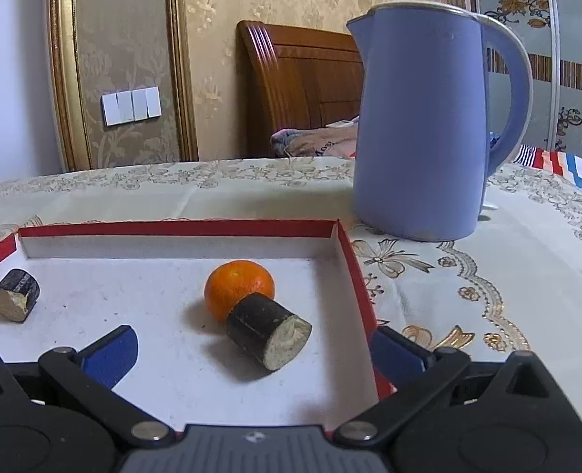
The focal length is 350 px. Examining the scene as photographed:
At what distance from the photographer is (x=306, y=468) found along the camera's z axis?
4.8 cm

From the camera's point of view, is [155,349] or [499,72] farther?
[499,72]

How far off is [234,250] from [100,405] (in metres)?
0.231

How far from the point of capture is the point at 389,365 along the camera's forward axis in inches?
4.44

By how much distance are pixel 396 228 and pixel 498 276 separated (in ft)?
0.364

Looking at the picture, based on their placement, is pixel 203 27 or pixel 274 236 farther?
pixel 203 27

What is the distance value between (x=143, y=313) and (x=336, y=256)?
15.2 cm

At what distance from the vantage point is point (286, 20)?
3.927ft

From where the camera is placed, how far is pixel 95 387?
0.065 meters

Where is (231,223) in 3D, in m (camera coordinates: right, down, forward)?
(-0.048, -0.010, 0.285)

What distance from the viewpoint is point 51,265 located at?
10.96 inches

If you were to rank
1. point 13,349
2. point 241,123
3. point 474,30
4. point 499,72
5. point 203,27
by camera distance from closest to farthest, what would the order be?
point 13,349 → point 474,30 → point 203,27 → point 241,123 → point 499,72

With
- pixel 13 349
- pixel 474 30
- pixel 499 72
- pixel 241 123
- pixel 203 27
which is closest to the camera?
pixel 13 349

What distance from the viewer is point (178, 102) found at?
38.36 inches

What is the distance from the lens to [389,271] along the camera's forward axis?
278 mm

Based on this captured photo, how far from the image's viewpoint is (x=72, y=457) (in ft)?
0.134

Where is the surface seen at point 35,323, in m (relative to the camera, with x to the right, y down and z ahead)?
(-0.186, 0.065, 0.207)

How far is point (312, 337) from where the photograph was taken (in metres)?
0.210

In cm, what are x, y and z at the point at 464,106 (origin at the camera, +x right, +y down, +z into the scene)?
(16.4, -12.0, 28.7)

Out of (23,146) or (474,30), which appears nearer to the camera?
(474,30)

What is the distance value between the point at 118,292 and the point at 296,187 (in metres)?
0.276

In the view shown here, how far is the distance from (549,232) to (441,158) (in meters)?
0.188

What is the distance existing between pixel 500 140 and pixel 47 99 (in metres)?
1.030
